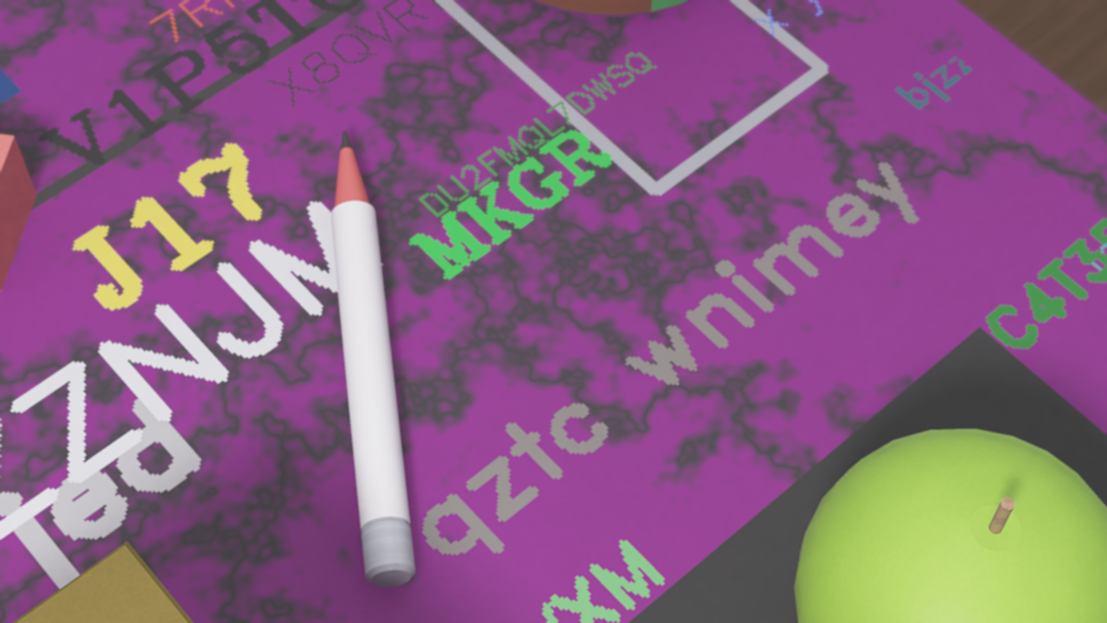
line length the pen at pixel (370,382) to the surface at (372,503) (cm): 2.9
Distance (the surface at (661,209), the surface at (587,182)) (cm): 2.0
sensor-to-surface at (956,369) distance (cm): 41.9
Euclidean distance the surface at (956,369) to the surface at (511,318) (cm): 10.3
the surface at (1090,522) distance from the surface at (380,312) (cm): 16.3
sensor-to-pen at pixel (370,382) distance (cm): 40.3
